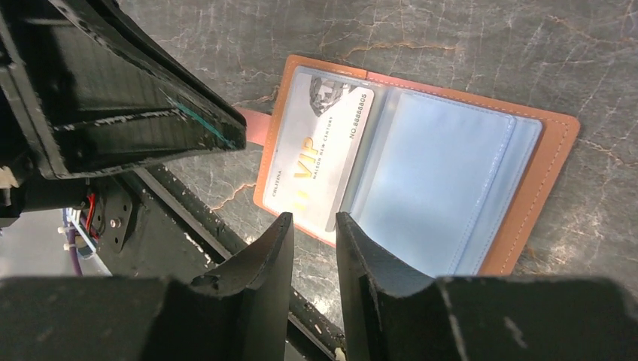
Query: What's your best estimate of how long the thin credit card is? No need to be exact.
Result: About 9 centimetres.
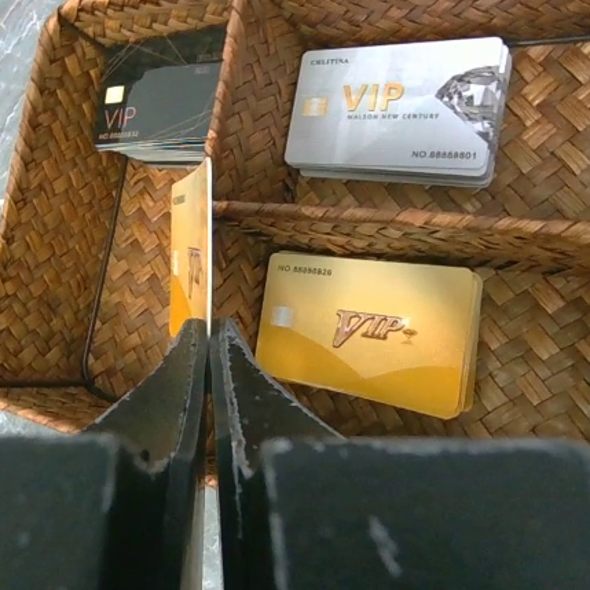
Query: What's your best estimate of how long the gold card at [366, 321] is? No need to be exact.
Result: About 9 centimetres.
